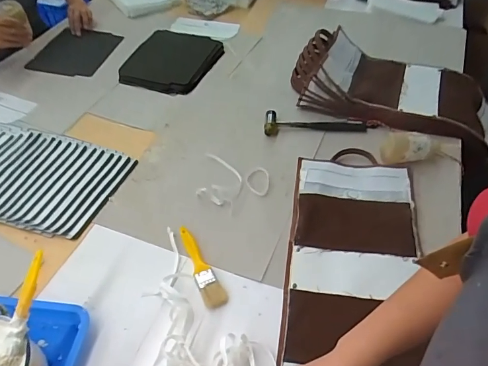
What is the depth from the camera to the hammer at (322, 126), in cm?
91.8
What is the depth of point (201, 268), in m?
0.67
